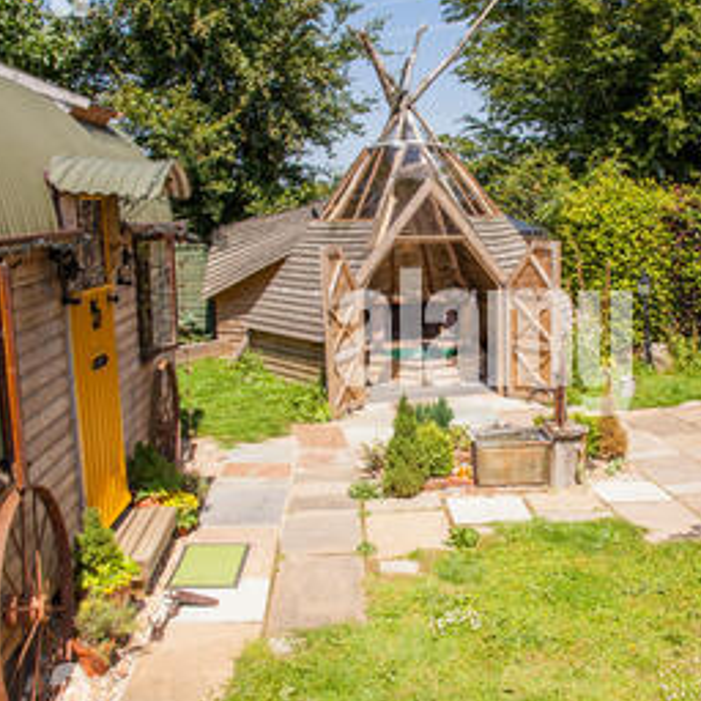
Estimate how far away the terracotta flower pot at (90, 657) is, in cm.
643.4
